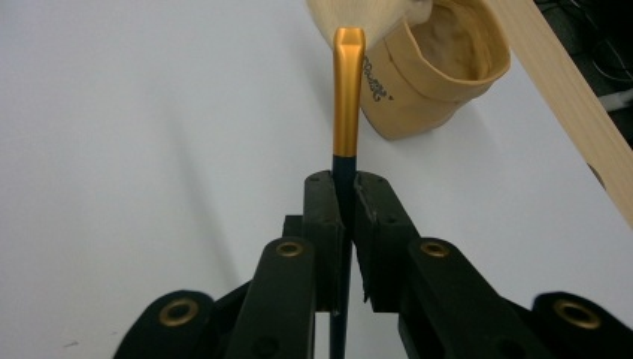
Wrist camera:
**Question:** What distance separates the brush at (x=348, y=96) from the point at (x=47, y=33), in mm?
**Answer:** approximately 239 mm

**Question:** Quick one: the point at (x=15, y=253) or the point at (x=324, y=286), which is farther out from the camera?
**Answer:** the point at (x=15, y=253)

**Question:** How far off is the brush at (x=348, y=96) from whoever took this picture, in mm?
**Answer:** approximately 78 mm

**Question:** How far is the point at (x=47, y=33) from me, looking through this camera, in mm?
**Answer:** approximately 211 mm

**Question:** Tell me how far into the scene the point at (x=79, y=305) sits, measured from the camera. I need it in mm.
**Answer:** approximately 168 mm

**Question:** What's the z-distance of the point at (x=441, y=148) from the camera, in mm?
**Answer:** approximately 246 mm

